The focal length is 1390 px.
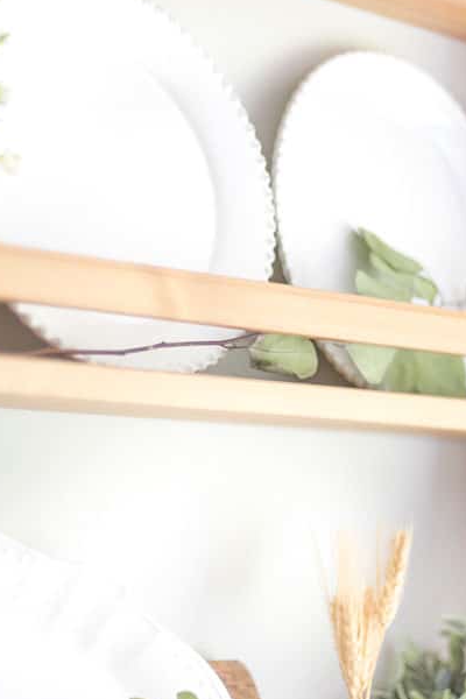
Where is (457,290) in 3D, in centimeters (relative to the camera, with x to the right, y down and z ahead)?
(22, -6, 137)

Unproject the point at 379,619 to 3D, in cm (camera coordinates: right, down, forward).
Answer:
(12, 22, 113)

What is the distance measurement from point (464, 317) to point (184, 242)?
239mm

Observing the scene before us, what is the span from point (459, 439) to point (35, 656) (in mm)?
543

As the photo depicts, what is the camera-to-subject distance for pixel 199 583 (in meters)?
1.22

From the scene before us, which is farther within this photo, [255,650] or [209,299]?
[255,650]

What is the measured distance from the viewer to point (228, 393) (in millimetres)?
1002

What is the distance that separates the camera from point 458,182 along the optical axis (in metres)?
1.40

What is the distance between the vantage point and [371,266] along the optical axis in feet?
4.19

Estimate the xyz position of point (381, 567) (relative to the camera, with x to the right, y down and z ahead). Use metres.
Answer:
(0.14, 0.21, 1.33)

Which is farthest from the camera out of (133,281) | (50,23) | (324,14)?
(324,14)

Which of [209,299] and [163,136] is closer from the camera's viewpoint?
[209,299]

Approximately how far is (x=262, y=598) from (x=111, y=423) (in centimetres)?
23

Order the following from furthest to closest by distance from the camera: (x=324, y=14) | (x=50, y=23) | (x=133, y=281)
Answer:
1. (x=324, y=14)
2. (x=50, y=23)
3. (x=133, y=281)

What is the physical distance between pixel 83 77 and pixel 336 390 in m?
0.33

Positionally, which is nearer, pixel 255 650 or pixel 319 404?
pixel 319 404

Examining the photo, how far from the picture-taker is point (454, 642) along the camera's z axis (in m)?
1.28

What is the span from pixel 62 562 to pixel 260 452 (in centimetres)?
25

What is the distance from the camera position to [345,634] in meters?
1.13

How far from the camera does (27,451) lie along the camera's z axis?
1120 mm

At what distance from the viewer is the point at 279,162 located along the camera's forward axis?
1.23m

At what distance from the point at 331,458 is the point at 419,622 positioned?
203mm

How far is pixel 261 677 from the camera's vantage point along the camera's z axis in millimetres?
1246
